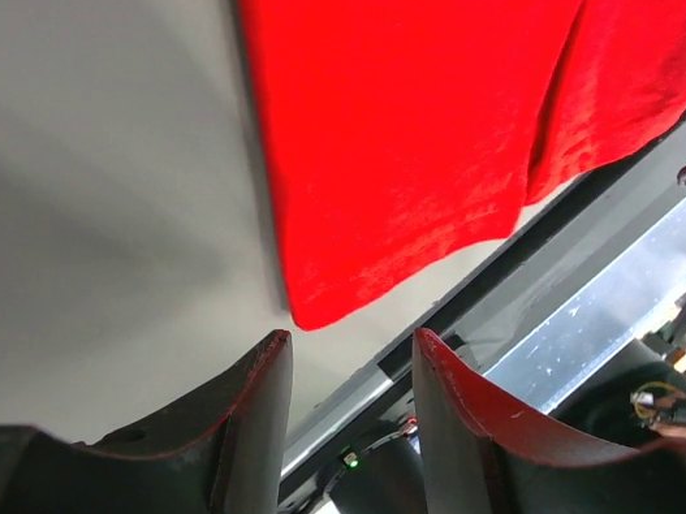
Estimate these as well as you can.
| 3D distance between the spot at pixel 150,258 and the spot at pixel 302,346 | 9 centimetres |
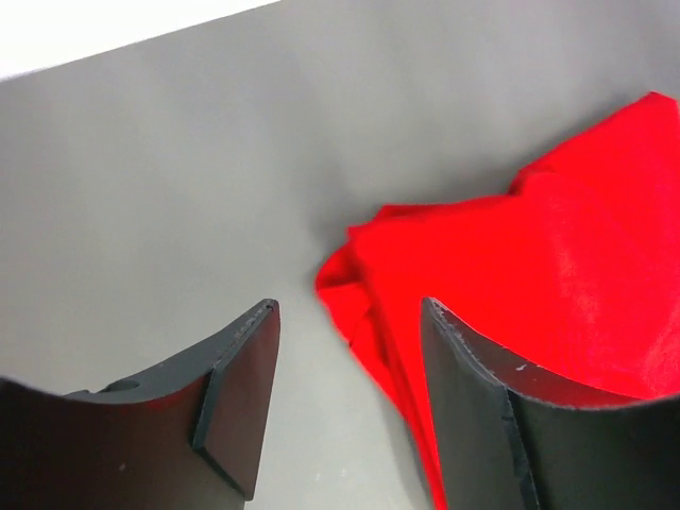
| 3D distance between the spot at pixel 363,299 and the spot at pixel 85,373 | 15 centimetres |
